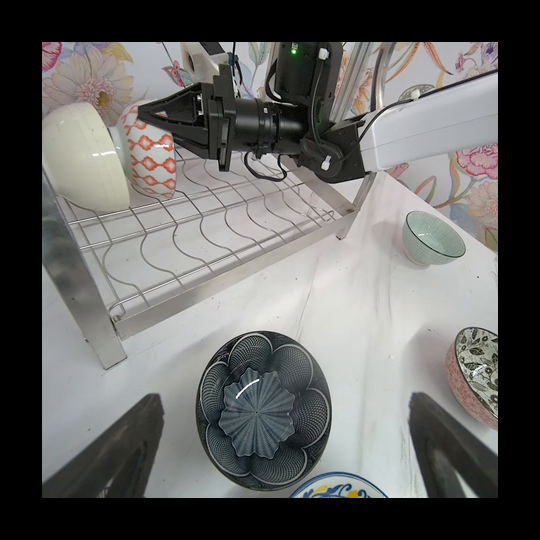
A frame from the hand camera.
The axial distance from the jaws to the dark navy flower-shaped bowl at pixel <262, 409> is 4 inches.
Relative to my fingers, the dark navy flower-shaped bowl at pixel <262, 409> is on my left.
